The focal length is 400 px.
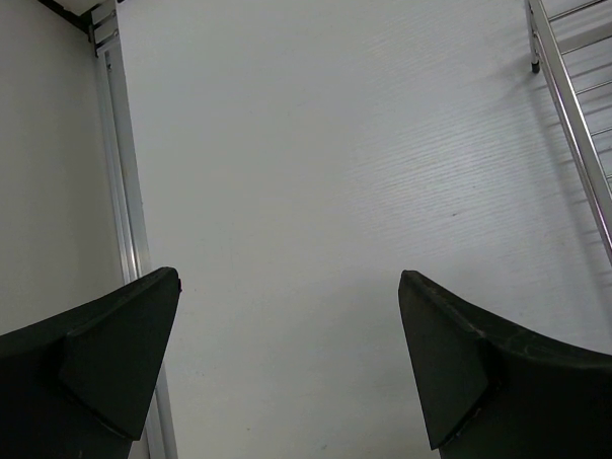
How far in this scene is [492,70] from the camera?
312mm

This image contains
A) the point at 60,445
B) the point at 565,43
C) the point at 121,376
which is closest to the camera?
the point at 60,445

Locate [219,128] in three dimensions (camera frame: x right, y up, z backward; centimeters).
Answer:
(-8.8, 10.3, -40.5)

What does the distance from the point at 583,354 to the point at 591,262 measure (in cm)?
24.8

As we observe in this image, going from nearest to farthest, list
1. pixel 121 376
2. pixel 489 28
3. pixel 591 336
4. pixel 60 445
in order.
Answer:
pixel 60 445, pixel 121 376, pixel 591 336, pixel 489 28

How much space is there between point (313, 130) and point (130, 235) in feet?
0.829

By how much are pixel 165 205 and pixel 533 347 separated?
0.397 m

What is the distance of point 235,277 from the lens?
0.378 meters

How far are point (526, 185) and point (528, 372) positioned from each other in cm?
26.8

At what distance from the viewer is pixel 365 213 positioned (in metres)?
0.337

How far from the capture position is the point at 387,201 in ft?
1.086

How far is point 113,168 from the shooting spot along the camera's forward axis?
1.601ft

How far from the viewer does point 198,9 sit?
1.426 ft

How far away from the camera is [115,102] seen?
49.9cm

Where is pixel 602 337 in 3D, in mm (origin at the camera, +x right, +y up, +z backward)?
(199, -73, -266)

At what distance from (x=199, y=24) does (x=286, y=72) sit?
132 mm

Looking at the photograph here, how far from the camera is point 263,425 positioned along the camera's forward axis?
1.146 ft

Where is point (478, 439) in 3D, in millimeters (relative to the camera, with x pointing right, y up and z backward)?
(36, -43, -82)

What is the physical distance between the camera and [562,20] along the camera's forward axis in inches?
11.73

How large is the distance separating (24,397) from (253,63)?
0.383 m

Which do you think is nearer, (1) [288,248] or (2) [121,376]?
(2) [121,376]

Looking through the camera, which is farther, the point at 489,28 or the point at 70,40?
the point at 70,40

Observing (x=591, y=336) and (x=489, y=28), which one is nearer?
(x=591, y=336)
